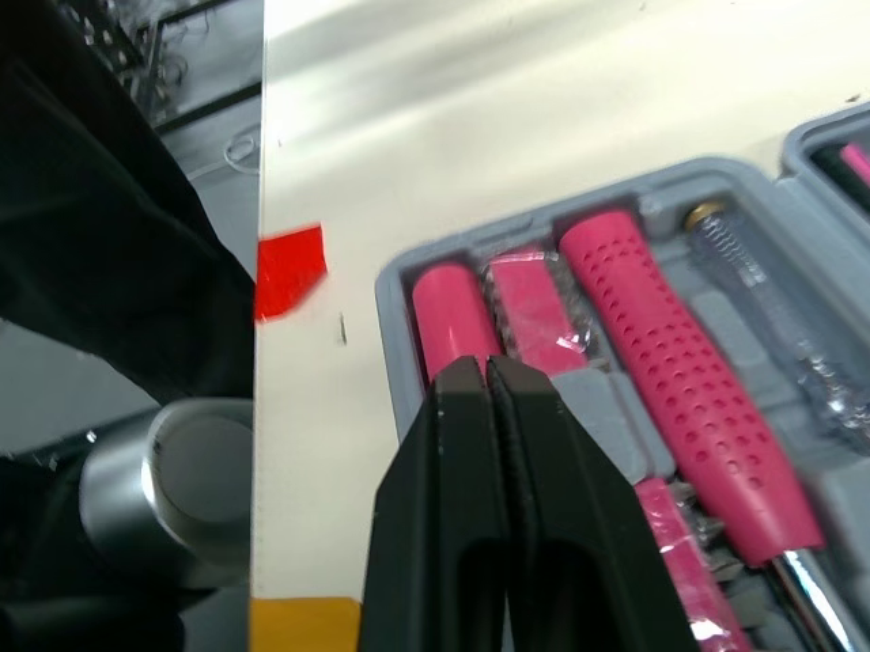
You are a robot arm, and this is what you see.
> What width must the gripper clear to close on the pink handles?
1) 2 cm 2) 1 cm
1
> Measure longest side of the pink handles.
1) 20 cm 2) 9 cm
2
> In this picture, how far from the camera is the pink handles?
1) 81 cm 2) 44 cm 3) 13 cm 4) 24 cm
3
